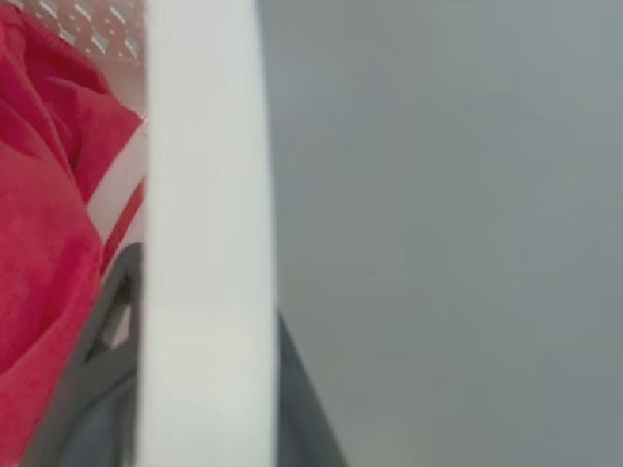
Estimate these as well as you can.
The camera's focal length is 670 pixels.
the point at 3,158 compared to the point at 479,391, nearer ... The point at 3,158.
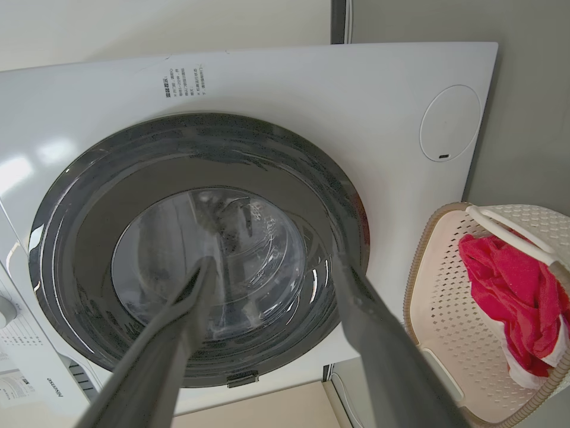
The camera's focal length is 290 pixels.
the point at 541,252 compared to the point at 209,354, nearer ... The point at 541,252.
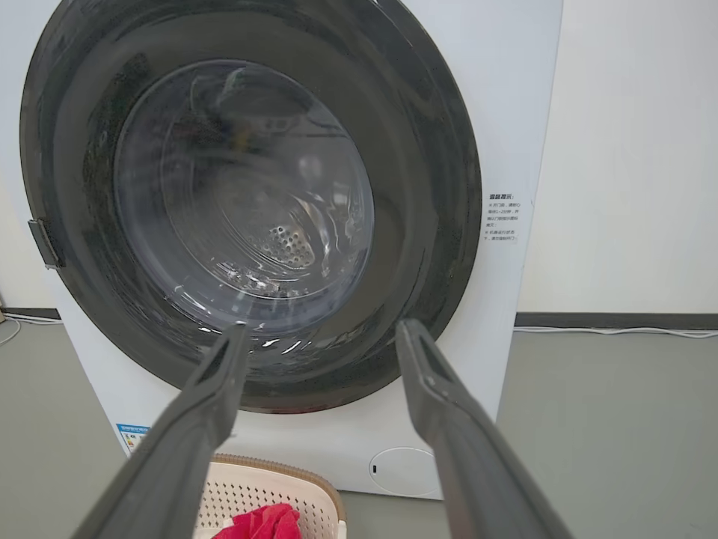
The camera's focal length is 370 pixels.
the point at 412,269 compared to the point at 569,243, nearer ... The point at 412,269.
